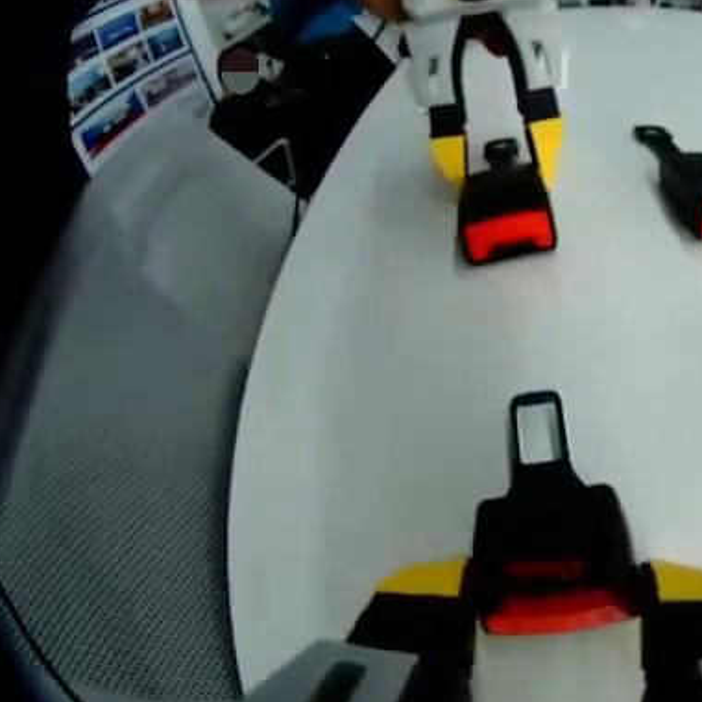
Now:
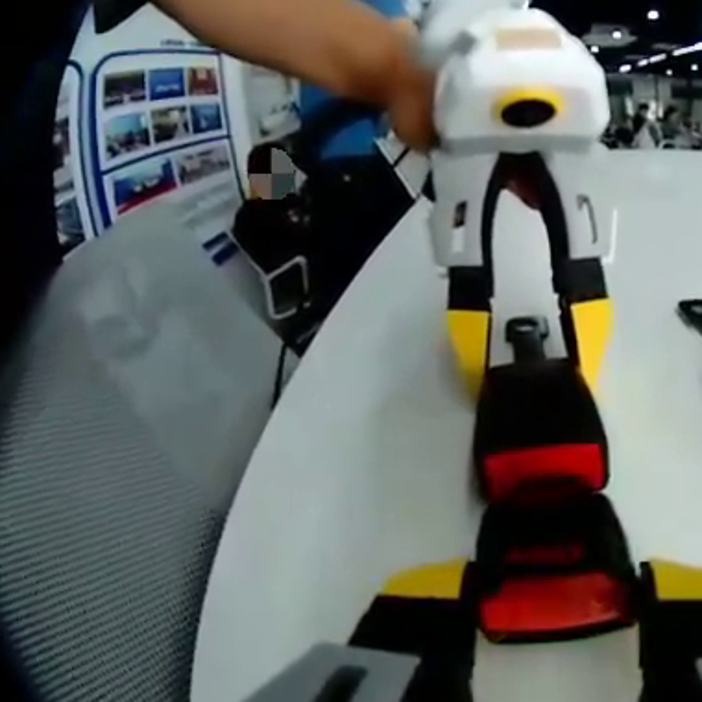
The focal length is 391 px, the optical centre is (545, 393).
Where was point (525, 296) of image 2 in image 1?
[499, 124]
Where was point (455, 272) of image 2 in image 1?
[434, 110]
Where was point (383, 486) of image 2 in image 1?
[391, 267]
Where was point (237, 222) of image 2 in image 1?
[212, 124]
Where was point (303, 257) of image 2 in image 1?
[286, 139]
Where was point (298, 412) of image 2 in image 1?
[315, 239]
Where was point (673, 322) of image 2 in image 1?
[628, 142]
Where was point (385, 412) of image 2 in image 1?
[389, 221]
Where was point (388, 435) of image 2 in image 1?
[393, 234]
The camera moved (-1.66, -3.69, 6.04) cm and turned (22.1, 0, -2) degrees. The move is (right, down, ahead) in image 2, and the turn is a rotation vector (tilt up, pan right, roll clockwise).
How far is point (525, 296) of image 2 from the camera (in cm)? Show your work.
In image 1: (499, 124)
Lens distortion: too large to triangulate
Depth: about 30.3 cm
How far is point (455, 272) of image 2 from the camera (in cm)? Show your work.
In image 1: (434, 110)
Lens distortion: too large to triangulate
Depth: about 17.3 cm
